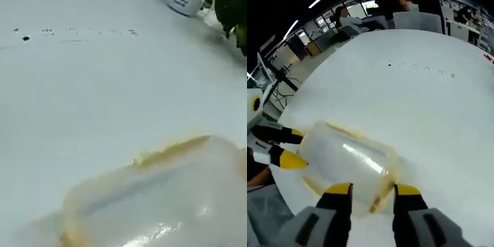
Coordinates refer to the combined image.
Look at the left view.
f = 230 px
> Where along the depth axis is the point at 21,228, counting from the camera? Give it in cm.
Close to 15.8 centimetres.
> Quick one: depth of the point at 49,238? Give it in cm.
Close to 16.1 centimetres.
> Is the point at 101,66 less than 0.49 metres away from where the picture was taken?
Yes.
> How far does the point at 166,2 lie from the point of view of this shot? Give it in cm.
Looks like 66.5 centimetres.
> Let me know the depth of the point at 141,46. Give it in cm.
40.2 centimetres from the camera.
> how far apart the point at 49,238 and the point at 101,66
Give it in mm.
Around 238 millimetres, point to point.
